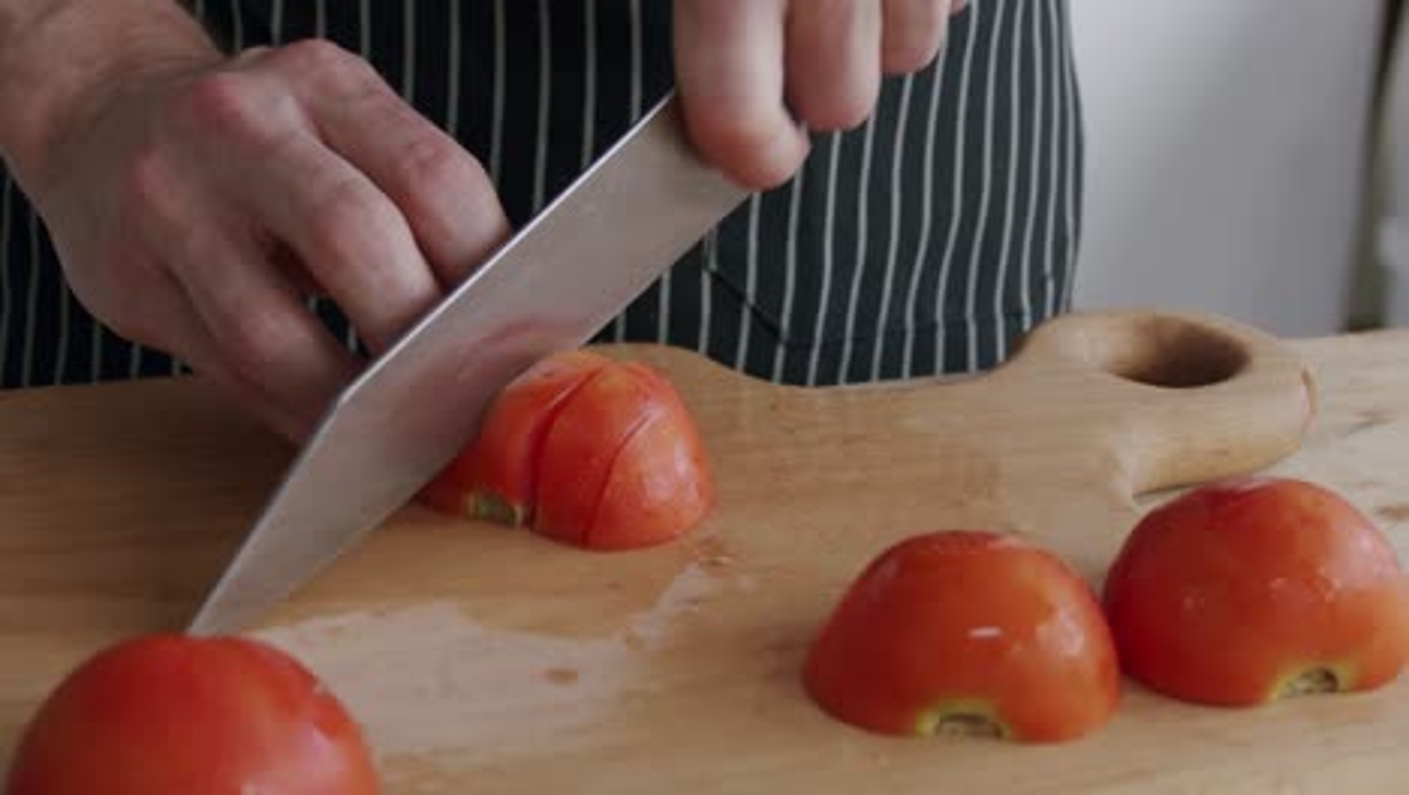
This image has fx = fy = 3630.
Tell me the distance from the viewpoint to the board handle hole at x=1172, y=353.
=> roughly 104.3 centimetres
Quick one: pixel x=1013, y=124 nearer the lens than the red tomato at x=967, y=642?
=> nope
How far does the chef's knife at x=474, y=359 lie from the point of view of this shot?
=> roughly 89.9 centimetres
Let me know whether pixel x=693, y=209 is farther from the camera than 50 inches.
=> nope
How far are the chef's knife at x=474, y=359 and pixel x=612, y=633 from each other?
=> roughly 7.6 centimetres
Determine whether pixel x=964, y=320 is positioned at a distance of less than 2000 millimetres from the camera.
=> yep
